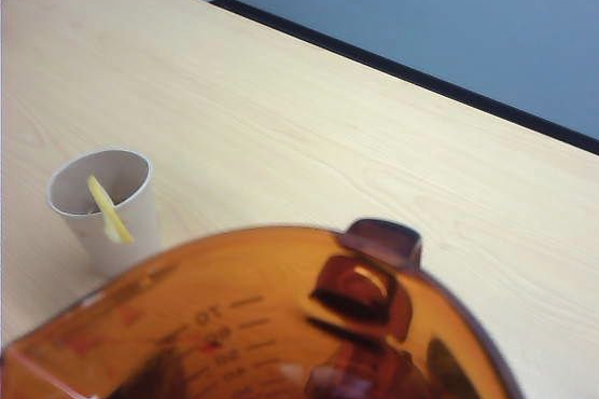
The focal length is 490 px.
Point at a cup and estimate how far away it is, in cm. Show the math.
Position in the image: (123, 170)
Endpoints: (84, 154), (142, 260)
Size in the image = √((142 − 84)² + (260 − 154)²) = 121 px
Real size ≈ 9.8 cm
Distance = focal length × real size ÷ size in the image = 490 × 9.8 ÷ 121 = 39.7 cm
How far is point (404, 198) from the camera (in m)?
0.508
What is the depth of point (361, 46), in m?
2.066
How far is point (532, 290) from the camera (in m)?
0.430
